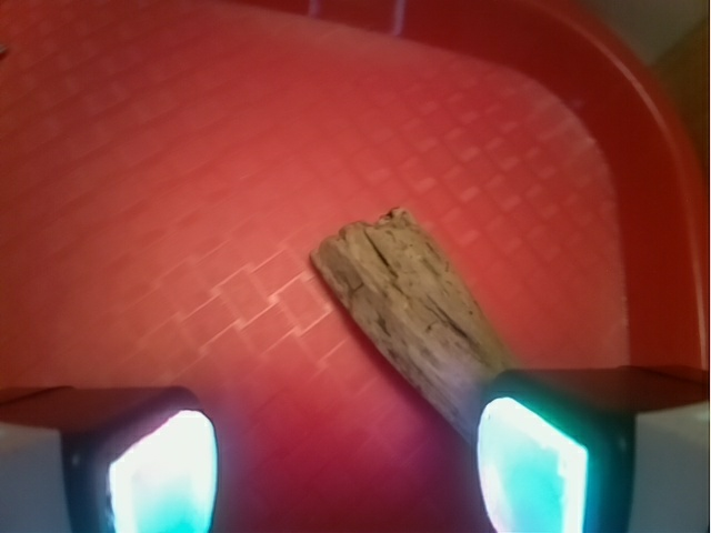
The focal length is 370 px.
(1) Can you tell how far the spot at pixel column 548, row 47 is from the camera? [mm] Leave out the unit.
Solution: 100
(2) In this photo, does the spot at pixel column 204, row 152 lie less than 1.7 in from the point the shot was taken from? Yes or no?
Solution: no
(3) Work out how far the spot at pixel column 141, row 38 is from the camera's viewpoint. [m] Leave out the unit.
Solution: 0.089
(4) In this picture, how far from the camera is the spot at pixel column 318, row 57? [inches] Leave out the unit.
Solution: 3.8
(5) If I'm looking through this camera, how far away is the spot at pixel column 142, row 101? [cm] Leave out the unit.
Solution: 8.5
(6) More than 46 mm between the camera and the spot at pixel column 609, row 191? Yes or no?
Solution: yes
